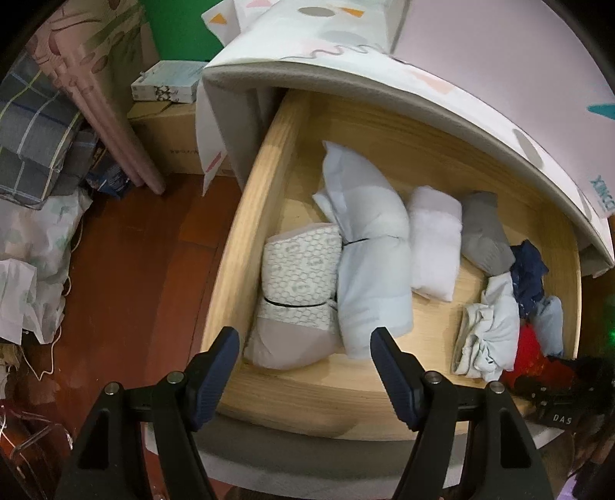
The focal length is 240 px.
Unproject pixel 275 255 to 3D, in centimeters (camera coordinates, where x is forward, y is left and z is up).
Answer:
(16.2, 2.0, 0.6)

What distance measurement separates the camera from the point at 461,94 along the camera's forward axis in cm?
8.9

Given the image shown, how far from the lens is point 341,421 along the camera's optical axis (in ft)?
0.367

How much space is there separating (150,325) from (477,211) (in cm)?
67.2

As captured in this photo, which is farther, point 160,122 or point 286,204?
point 160,122

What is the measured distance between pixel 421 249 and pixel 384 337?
10.2cm

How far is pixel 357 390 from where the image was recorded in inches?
7.21

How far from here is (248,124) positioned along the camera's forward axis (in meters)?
0.145

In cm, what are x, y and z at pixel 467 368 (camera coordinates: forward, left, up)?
(17.0, -15.7, -10.0)

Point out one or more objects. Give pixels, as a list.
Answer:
- patterned sheet (346, 58)

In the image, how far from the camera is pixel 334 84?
9.0cm

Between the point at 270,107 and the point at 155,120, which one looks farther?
the point at 155,120

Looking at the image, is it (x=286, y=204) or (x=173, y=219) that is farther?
(x=173, y=219)

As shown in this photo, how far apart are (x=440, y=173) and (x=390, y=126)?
0.080 meters

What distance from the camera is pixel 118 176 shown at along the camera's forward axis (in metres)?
0.493

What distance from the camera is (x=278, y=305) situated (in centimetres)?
15.5

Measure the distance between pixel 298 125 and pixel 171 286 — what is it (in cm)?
49.7

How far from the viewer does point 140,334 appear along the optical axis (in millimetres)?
483
